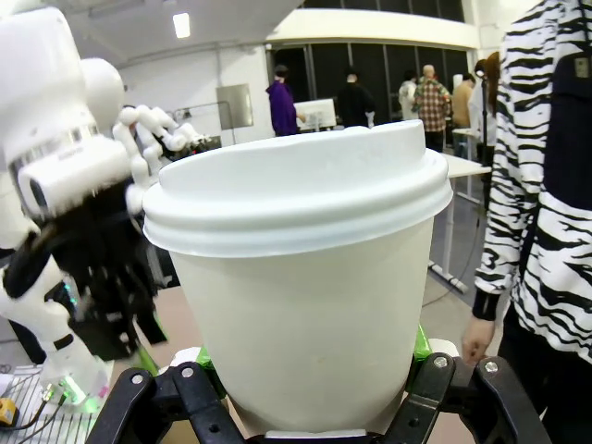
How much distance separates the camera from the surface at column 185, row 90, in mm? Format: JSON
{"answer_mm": 5607}

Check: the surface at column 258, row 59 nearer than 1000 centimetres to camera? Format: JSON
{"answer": true}

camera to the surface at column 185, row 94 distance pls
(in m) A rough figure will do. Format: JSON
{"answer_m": 5.64}

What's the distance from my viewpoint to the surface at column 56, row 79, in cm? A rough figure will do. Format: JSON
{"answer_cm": 19}

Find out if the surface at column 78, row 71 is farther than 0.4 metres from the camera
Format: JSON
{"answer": false}

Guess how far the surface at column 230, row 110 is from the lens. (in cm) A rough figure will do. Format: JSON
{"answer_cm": 589}

